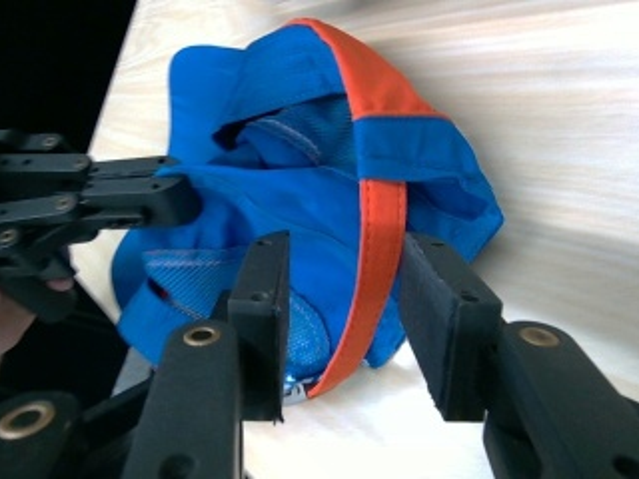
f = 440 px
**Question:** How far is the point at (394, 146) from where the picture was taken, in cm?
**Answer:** 12.8

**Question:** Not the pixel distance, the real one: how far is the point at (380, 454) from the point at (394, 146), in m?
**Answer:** 0.109

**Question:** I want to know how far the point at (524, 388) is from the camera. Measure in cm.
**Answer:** 6.1

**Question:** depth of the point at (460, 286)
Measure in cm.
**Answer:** 7.6

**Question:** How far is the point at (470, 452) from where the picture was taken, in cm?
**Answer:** 13.7

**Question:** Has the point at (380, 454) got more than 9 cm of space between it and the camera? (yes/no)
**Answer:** yes

